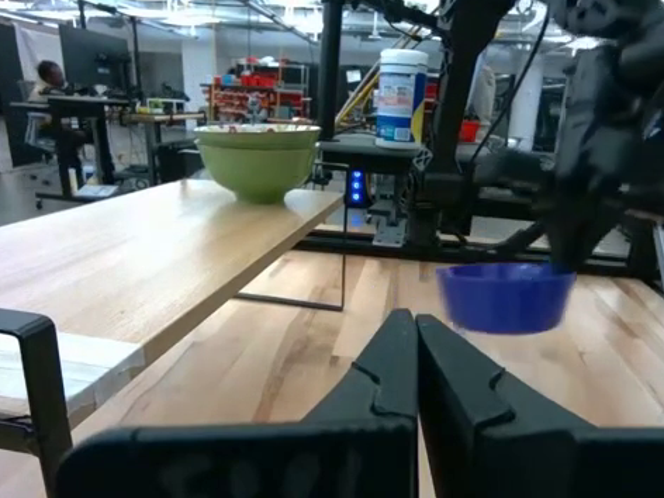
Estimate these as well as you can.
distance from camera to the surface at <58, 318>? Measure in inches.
~8.3 in.
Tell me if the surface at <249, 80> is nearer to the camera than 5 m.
Yes.
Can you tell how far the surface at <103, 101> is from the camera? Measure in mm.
~3448 mm.
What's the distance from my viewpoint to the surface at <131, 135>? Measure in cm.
~377.8 cm.
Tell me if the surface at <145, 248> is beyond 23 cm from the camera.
Yes.
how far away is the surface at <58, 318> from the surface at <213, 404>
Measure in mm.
~208 mm.
